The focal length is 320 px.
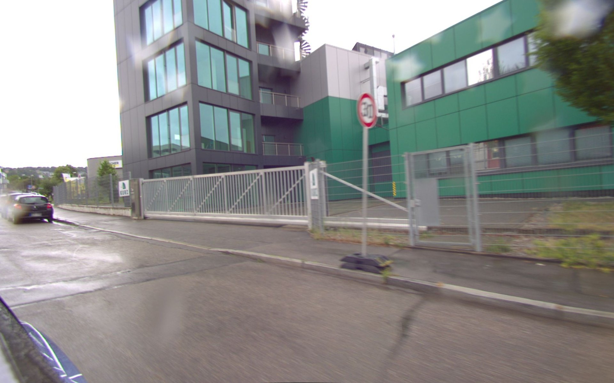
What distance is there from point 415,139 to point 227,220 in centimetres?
1088

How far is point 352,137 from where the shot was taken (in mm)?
26753

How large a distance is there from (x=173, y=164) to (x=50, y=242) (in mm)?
12363

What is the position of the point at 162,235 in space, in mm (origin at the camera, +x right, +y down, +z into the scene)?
(-4971, 1541, 11350)

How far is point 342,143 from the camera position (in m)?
26.0

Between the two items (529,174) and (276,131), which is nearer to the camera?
(529,174)

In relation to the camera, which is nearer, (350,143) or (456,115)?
(456,115)

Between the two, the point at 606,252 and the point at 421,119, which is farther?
the point at 421,119

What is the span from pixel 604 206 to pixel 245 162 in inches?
790

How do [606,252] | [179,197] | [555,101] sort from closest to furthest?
[606,252], [555,101], [179,197]

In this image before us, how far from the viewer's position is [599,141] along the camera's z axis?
1135 cm

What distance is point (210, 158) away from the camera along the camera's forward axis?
2170 centimetres

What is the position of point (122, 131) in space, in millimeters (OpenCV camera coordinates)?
(-14934, -4780, 26528)

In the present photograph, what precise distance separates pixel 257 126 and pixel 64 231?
1520 centimetres

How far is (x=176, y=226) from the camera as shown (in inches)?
561

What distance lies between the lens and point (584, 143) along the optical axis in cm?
1167

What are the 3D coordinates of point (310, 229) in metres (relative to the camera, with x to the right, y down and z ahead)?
(0.28, 1.32, 10.87)

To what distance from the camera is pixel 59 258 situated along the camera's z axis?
301 inches

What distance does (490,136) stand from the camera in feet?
46.2

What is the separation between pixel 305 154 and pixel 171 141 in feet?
36.7

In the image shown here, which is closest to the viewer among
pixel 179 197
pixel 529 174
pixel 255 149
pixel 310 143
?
pixel 529 174

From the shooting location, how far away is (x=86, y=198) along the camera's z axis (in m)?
22.4

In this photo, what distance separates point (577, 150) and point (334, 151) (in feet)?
51.6
